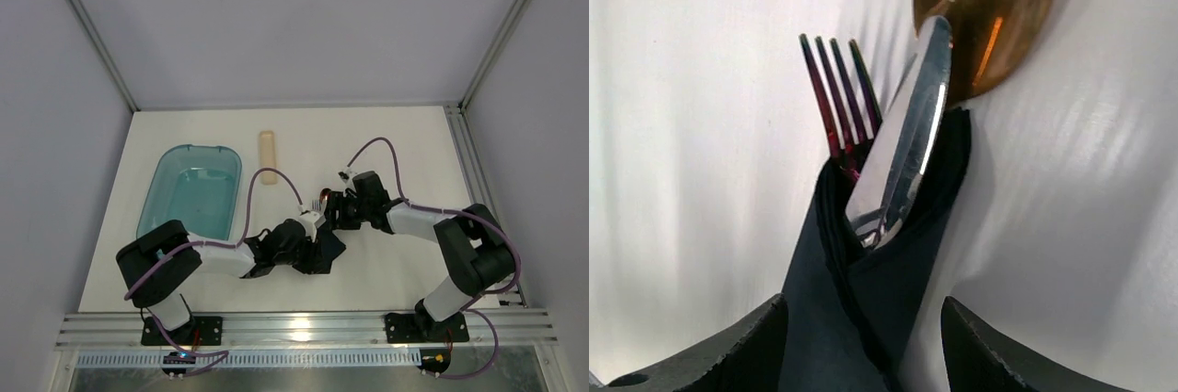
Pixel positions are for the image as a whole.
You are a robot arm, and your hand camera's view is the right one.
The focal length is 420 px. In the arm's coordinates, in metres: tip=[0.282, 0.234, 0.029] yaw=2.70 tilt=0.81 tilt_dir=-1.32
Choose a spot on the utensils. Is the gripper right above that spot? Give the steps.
Utensils: at (902, 139)
Spot straight below the gripper: (873, 299)
Error right in the picture ≈ 0.016 m
Error up in the picture ≈ 0.058 m
Picture right, in the arm's axes = (cos(yaw), sin(yaw)) = (cos(2.70), sin(2.70)) = (-0.904, 0.427)
Picture up, in the arm's axes = (-sin(yaw), cos(yaw)) = (-0.427, -0.904)
Move = error right × picture right + error up × picture up = 0.016 × (-0.904, 0.427) + 0.058 × (-0.427, -0.904) = (-0.039, -0.046) m
New position = tip + move = (0.282, 0.234) + (-0.039, -0.046) = (0.243, 0.188) m
Distance to move = √((-0.039)² + (-0.046)²) = 0.060 m
Lined up (within 0.02 m)? 0.060 ≥ 0.02, so no
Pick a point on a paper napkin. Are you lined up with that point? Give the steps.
Paper napkin: at (848, 373)
Spot straight below the gripper: (873, 299)
Error right in the picture ≈ -0.011 m
Error up in the picture ≈ -0.034 m
Picture right, in the arm's axes = (cos(yaw), sin(yaw)) = (cos(2.70), sin(2.70)) = (-0.904, 0.427)
Picture up, in the arm's axes = (-sin(yaw), cos(yaw)) = (-0.427, -0.904)
Move = error right × picture right + error up × picture up = -0.011 × (-0.904, 0.427) + (-0.034) × (-0.427, -0.904) = (0.024, 0.026) m
New position = tip + move = (0.282, 0.234) + (0.024, 0.026) = (0.306, 0.260) m
Distance to move = √(0.024² + 0.026²) = 0.035 m
Lined up (within 0.02 m)? 0.035 ≥ 0.02, so no
